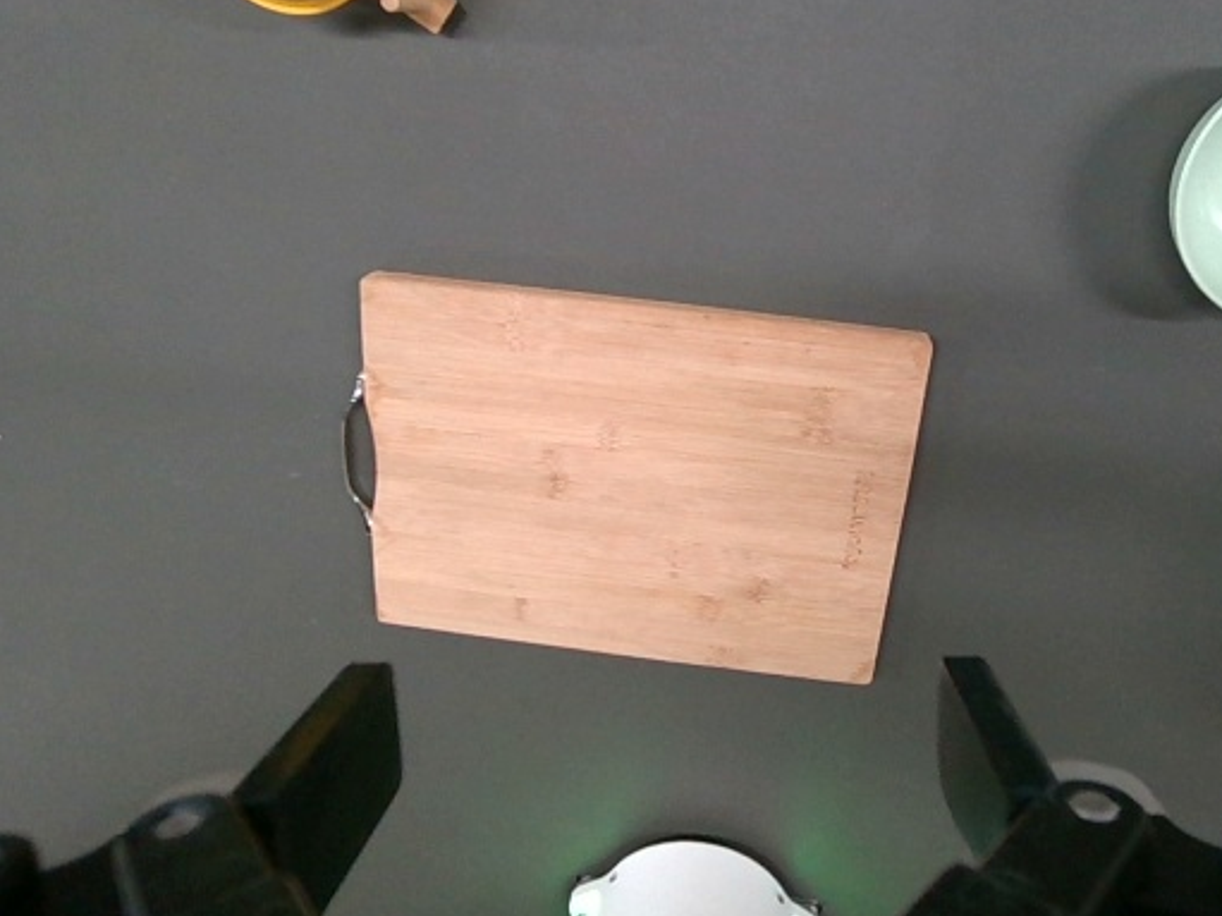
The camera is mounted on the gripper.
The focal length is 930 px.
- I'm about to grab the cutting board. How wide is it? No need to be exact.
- It's about 33 cm across.
